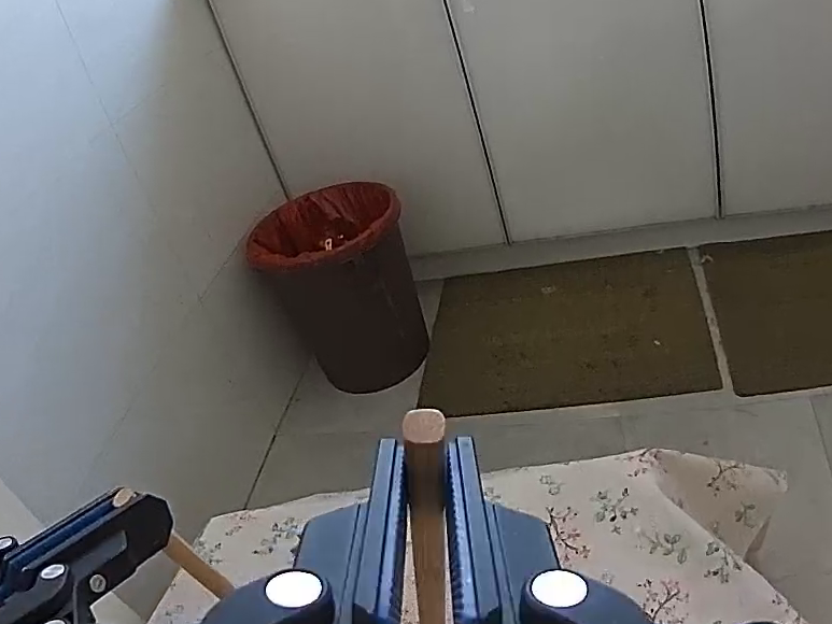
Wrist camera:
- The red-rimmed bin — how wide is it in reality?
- 21.6 centimeters.
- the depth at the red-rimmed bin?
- 97.7 centimeters.
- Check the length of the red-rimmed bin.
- 37.0 centimeters.
